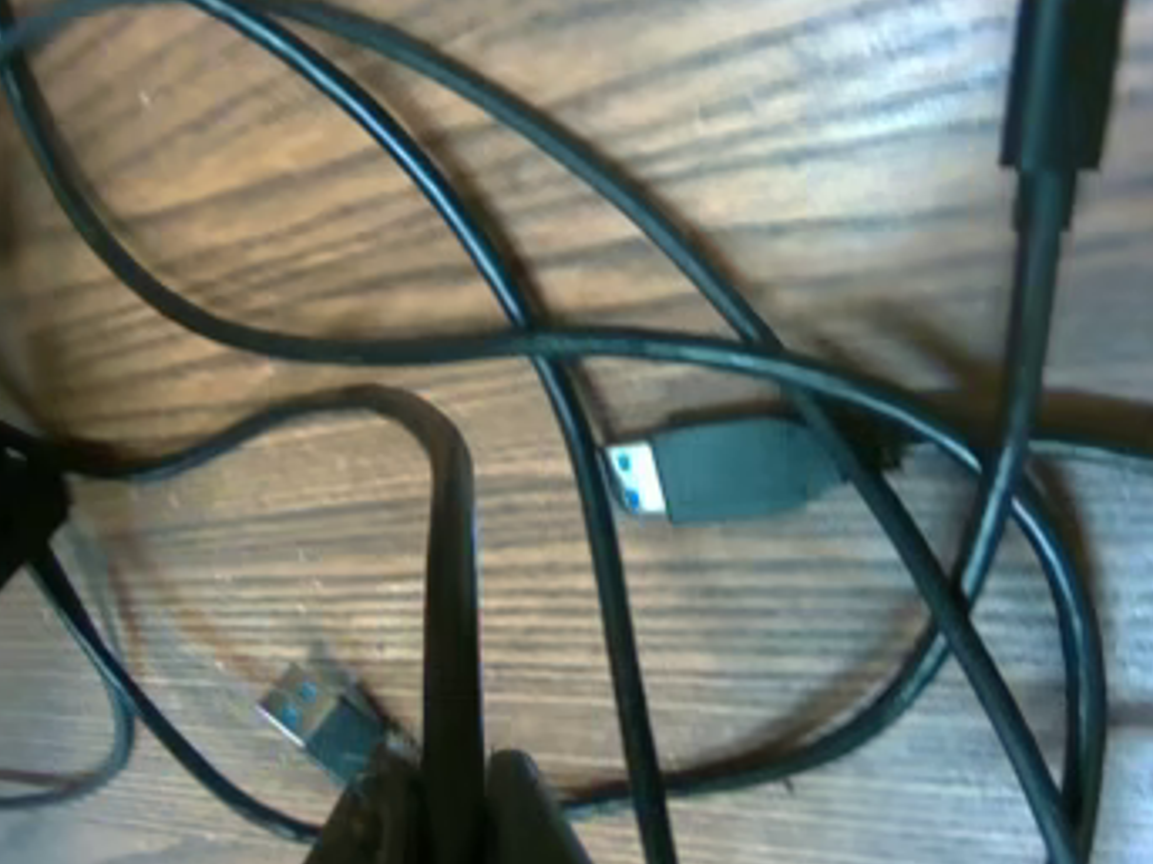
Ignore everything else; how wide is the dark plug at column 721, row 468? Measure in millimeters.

17

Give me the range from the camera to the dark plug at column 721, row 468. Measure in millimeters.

167

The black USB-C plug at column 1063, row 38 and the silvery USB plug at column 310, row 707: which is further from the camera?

silvery USB plug

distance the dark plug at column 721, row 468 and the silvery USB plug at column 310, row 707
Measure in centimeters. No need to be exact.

12

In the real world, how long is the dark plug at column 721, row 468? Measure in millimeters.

39

